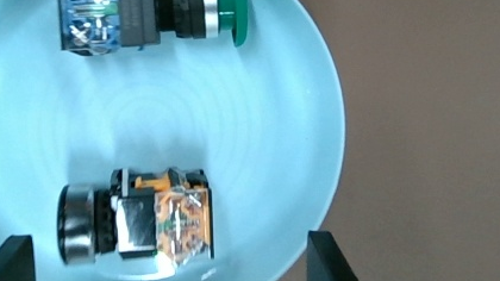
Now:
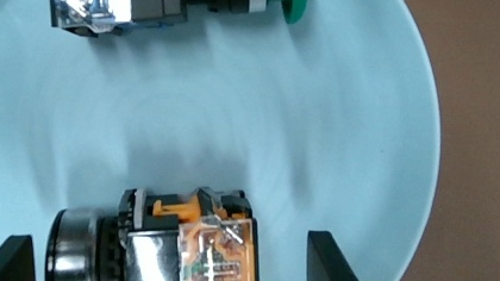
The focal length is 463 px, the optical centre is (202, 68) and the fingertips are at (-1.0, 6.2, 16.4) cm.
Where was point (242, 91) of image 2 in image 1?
[201, 95]
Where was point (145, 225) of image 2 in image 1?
[130, 194]
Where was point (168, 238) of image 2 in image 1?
[147, 203]
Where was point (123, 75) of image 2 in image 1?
[111, 83]
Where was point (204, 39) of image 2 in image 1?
[173, 56]
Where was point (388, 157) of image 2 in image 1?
[311, 142]
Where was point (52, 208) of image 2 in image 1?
[59, 184]
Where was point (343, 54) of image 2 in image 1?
[278, 67]
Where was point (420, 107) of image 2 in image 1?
[332, 107]
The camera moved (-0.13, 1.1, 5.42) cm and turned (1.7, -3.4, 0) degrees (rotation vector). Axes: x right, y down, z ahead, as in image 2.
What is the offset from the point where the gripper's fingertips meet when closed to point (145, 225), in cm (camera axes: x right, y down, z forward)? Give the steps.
Match in image 1: (130, 194)
Lens distortion: small
Corrected for the turn = (130, 194) rotated by (-1.7, 3.4, 0) degrees = (157, 208)
Parallax in y = 208 - 225 = -17 px
Pixels from centre = 208 - 68 = 140 px
Depth = (focal length × move down - pixels from centre × move ahead) / parallax = (463 × 1.1 - 140 × 5.42) / (-17) = (509.3 - 758.8) / (-17) = -249.5 / (-17) = 14.7 cm
Right of the camera = (x - centre x) × depth / focal length = (145 - 202) × 14.7 / 463 = -1.8 cm
Down from the camera = (y - centre y) × depth / focal length = (225 - 68) × 14.7 / 463 = 5.0 cm
Offset = (right, down, depth) - fingertips = (-1.8, 5.0, 14.7) - (-1.0, 6.2, 16.4) = (-0.8, -1.2, -1.7) cm
Would closing now pinch that exact spot? maybe
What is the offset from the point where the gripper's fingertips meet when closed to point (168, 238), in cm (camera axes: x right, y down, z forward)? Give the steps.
Match in image 1: (147, 203)
Lens distortion: small
Corrected for the turn = (147, 203) rotated by (-1.7, 3.4, 0) degrees = (174, 217)
Parallax in y = 217 - 238 = -21 px
Pixels from centre = 217 - 68 = 149 px
Depth = (focal length × move down - pixels from centre × move ahead) / parallax = (463 × 1.1 - 149 × 5.42) / (-21) = (509.3 - 807.58) / (-21) = -298.28 / (-21) = 14.2 cm
Right of the camera = (x - centre x) × depth / focal length = (168 - 202) × 14.2 / 463 = -1.0 cm
Down from the camera = (y - centre y) × depth / focal length = (238 - 68) × 14.2 / 463 = 5.2 cm
Offset = (right, down, depth) - fingertips = (-1.0, 5.2, 14.2) - (-1.0, 6.2, 16.4) = (0.0, -1.0, -2.2) cm
Would closing now pinch that exact spot? maybe
